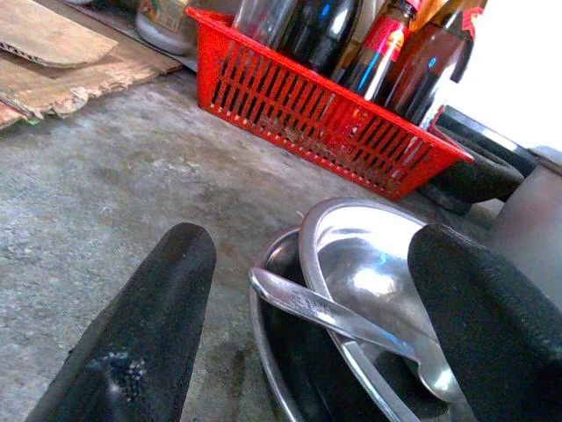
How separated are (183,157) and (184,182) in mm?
36

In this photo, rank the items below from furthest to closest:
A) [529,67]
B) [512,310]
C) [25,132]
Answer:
[529,67]
[25,132]
[512,310]

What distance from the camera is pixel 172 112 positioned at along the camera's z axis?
0.328 metres

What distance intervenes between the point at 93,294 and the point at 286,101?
10.70 inches

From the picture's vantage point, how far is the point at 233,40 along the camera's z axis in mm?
314

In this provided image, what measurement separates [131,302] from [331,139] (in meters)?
0.333

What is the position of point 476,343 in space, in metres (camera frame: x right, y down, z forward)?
(0.040, 0.028, 0.073)

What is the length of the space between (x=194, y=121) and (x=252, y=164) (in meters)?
0.073

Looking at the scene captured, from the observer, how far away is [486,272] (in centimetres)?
7.4

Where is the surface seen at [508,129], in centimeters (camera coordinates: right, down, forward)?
(37.4, -12.9, 58.7)

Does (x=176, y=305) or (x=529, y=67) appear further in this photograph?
(x=529, y=67)

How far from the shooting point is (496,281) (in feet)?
0.233

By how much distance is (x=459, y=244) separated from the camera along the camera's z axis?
8.4cm

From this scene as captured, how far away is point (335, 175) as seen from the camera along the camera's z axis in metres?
0.396

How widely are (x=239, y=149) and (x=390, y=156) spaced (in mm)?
161

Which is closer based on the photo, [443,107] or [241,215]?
[241,215]

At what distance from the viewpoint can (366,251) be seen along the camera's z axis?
194 mm

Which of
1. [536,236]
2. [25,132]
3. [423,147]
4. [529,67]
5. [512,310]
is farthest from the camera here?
[529,67]

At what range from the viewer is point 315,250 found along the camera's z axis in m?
0.136

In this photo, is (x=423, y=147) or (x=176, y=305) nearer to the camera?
(x=176, y=305)

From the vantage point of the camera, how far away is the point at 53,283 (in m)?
0.132

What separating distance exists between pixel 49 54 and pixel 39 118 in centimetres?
10.4

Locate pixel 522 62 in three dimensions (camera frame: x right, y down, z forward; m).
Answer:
(0.364, -0.220, 0.541)
